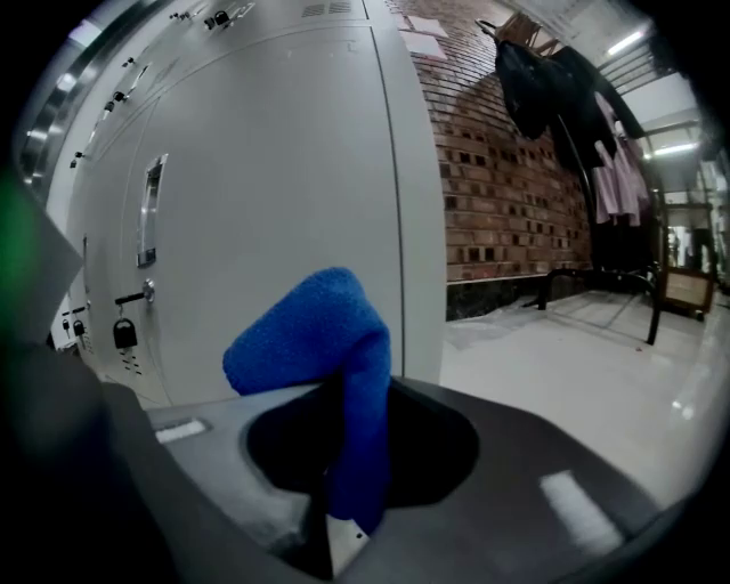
Operator: Find the distance between the cloth at (332, 366) and the camera. Use inches.
Robot: Approx. 3.5 inches
Operator: How far is pixel (422, 193) from where the picture was taken in inches?
Robot: Approx. 4.2 inches
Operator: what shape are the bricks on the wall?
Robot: they're rectangular.
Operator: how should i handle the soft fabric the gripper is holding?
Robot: keep a gentle but firm grip on it and don't let the loose end snag on the locker hardware.
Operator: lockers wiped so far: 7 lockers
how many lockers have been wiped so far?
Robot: 7 lockers
Operator: Along the viewing direction, how far away is the door at (274, 205) in inches?
Robot: Approx. 4.0 inches
Operator: Please give distance of the door at (274, 205) from the cloth at (332, 366). Use inches.
Robot: Approx. 4.3 inches
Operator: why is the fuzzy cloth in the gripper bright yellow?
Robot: it's actually blue, not yellow.
